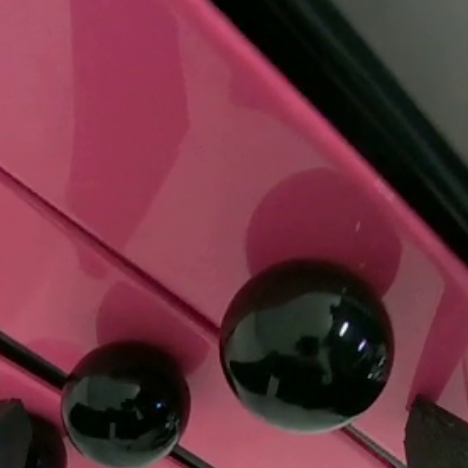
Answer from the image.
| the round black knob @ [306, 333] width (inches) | 1.2 |
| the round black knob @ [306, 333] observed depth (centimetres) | 10.8 |
